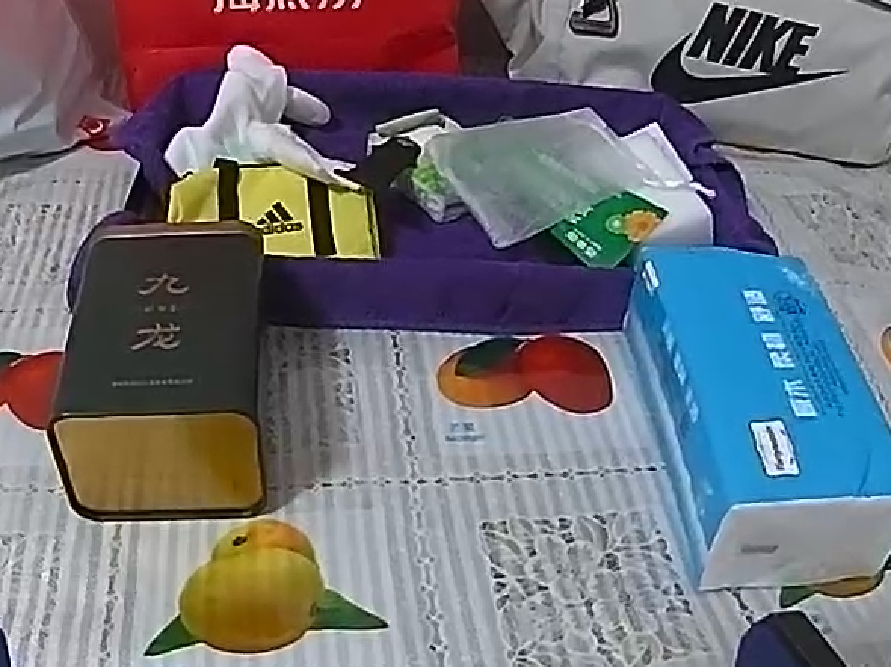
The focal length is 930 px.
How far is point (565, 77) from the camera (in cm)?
60.1
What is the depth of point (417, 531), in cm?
36.9
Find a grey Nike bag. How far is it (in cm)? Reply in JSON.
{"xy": [769, 9], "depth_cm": 55.9}
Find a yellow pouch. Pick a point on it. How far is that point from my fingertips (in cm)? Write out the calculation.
Where the fingertips would meet: at (371, 602), depth ≈ 13.1 cm
Yellow pouch: at (308, 221), depth ≈ 47.6 cm
Forward = object depth − fingertip depth = 47.6 − 13.1 = 34.5 cm
Right of the fingertips ≈ -3.3 cm
Down from the fingertips ≈ -10.7 cm
Straight-line distance = √(forward² + right² + down²) = √(34.5² + (-3.3)² + (-10.7)²) = 36.3 cm
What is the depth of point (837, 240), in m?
0.53
